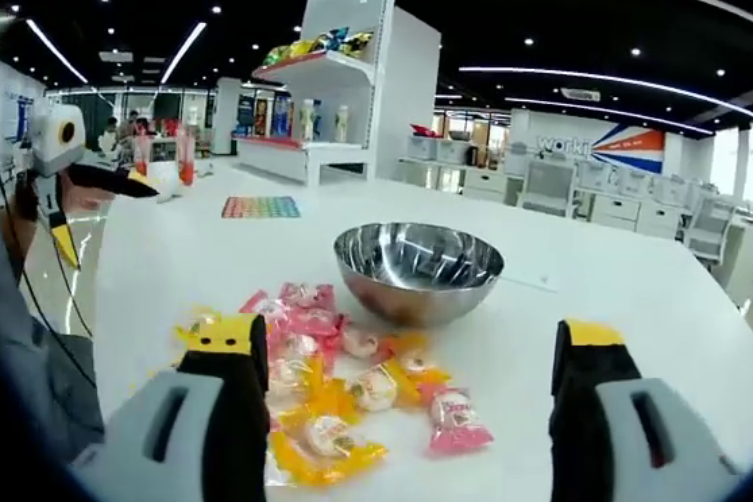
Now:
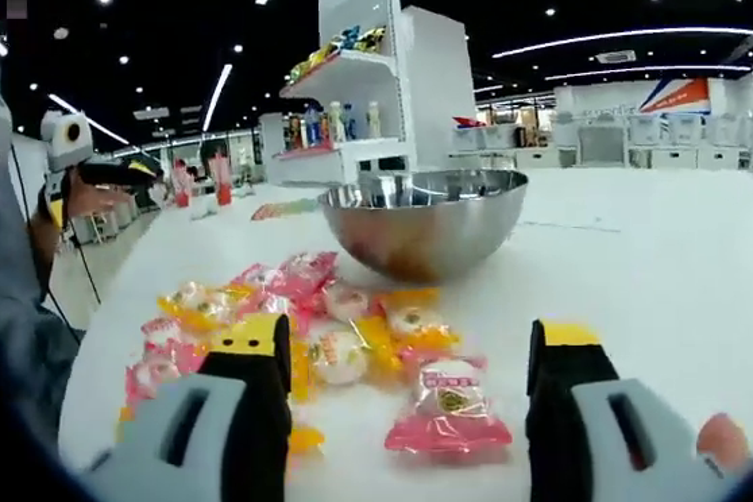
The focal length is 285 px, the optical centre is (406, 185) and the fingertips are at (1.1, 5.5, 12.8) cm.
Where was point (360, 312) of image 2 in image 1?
[375, 353]
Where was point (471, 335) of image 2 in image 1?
[459, 374]
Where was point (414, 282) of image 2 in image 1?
[409, 328]
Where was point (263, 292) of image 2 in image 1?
[279, 326]
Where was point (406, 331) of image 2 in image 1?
[416, 371]
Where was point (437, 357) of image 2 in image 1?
[443, 391]
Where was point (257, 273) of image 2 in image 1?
[265, 304]
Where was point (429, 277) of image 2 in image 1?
[424, 328]
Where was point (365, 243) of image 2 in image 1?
[375, 298]
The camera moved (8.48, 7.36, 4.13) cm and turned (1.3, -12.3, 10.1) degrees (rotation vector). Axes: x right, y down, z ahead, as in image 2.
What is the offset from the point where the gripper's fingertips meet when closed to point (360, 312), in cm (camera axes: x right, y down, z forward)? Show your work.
In image 1: (375, 353)
Lens distortion: significant, but it mostly cancels in the depth
With the camera's turn undone = (375, 353) rotated by (-1.3, 12.3, -10.1) degrees = (467, 361)
Shift in x = 467 - 360 = 107 px
Pixels from centre = 467 - 406 = 61 px
Depth = (focal length × move right - pixels from centre × move ahead) / shift = (285 × 8.48 - 61 × 4.13) / 107 = (2416.8 - 251.93) / 107 = 2164.87 / 107 = 20.2 cm
Right of the camera ≈ -3.5 cm
Down from the camera ≈ 9.8 cm
Offset = (right, down, depth) - fingertips = (-3.5, 9.8, 20.2) - (1.1, 5.5, 12.8) = (-4.6, 4.3, 7.4) cm
Between the fingers? no
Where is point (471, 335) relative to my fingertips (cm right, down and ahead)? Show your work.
In image 1: (459, 374)
Lens distortion: too large to triangulate
Depth ≈ 16.8 cm
Right of the camera ≈ 4.4 cm
Down from the camera ≈ 10.0 cm
Offset = (right, down, depth) - fingertips = (4.4, 10.0, 16.8) - (1.1, 5.5, 12.8) = (3.3, 4.5, 4.0) cm
Between the fingers? no
